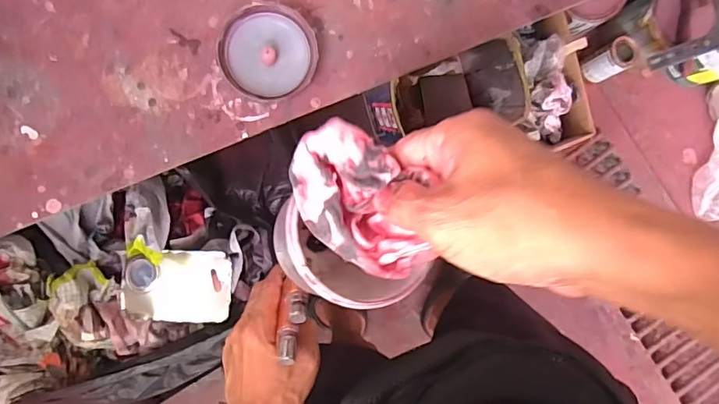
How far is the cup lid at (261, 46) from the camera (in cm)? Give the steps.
Edge pixels: (217, 51), (317, 51)
Actual size ≈ 11.1 cm
Size in the image = 317 - 217 = 100 px
Focal length ≈ 510 px
Depth = focal length × actual size / size in the image = 510 × 11.1 / 100 = 56.6 cm
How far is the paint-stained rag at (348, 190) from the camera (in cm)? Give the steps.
Edge pixels: (329, 120), (398, 279)
Actual size ≈ 9.8 cm
Size in the image = √((398 - 329)² + (279 - 120)²) = 173 px
Depth = focal length × actual size / size in the image = 510 × 9.8 / 173 = 28.9 cm
